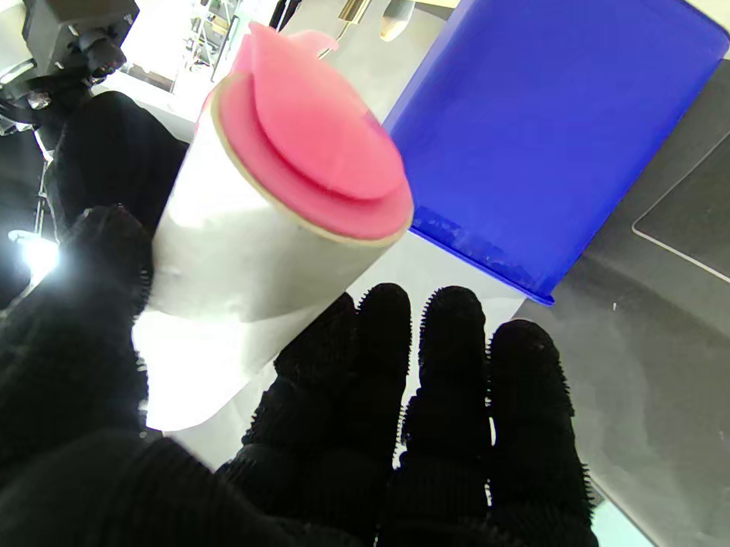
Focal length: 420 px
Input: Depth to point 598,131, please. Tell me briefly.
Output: Maybe 36.8 cm.
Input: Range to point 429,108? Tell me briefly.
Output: Somewhere near 35.8 cm.
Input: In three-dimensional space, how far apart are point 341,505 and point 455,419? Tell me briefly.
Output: Straight line: 3.7 cm.
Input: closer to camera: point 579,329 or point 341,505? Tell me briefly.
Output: The closer one is point 341,505.
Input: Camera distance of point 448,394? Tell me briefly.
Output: 11.7 cm or so.
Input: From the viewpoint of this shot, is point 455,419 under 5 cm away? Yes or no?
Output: no
